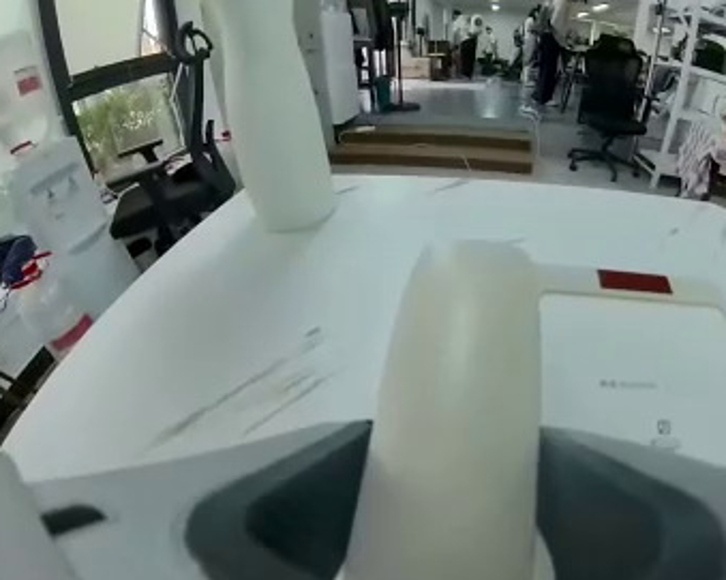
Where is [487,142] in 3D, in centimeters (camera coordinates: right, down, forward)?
(99.2, -125.6, 240.1)

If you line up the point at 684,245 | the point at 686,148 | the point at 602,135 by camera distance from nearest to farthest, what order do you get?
the point at 684,245 < the point at 686,148 < the point at 602,135

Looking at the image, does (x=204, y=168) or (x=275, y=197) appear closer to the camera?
(x=275, y=197)

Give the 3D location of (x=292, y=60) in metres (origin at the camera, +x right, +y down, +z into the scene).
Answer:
(-0.074, -0.204, 0.263)

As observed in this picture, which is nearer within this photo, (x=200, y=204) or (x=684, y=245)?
(x=684, y=245)

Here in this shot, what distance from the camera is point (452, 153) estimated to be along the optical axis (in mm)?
2447

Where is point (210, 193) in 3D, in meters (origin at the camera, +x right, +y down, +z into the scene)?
(-0.720, -0.433, 1.482)

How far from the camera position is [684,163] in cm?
129.4

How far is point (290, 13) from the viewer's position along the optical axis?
24.1 cm

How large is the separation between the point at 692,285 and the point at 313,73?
9.806 ft

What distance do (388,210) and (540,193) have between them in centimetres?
18.2

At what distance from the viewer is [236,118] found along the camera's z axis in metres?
0.286

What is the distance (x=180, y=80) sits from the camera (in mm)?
2053

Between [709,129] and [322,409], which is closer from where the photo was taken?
[322,409]

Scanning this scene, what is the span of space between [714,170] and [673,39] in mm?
1523

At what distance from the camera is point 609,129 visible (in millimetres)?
1793

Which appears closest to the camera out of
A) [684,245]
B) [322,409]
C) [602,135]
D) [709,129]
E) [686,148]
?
[322,409]

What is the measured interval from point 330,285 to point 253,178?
14.5 centimetres

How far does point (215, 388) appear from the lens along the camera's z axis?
0.205 metres

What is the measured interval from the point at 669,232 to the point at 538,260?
0.174 meters

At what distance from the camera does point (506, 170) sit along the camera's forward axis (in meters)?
2.217

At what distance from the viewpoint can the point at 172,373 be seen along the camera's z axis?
22.1 cm

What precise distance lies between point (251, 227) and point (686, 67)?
9.213ft
